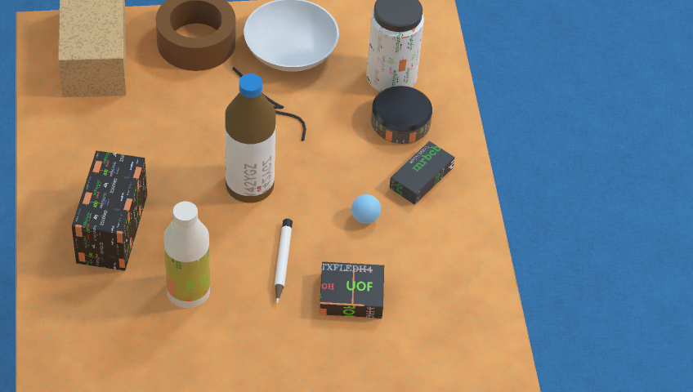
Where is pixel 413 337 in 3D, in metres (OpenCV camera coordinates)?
(0.087, 0.183, 2.234)

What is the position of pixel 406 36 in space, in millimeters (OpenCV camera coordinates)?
(83, -221, 2398)

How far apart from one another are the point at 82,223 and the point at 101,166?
9.7 centimetres

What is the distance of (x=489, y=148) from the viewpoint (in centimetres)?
366.8

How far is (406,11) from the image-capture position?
240.0cm

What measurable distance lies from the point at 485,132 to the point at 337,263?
1475 mm

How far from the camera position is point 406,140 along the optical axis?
242.8 centimetres

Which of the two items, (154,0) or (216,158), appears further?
(154,0)

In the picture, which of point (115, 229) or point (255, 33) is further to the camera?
point (255, 33)

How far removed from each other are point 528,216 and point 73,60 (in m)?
1.40

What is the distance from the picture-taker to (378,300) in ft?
7.33

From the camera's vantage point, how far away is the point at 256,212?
2.35 meters

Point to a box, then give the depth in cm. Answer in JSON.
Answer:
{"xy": [92, 47], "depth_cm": 241.9}

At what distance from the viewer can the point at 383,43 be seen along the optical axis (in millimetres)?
2414

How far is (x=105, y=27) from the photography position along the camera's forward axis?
244.4 cm

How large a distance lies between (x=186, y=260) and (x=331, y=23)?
20.77 inches

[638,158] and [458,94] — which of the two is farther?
[638,158]

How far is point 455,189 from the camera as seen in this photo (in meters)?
2.39
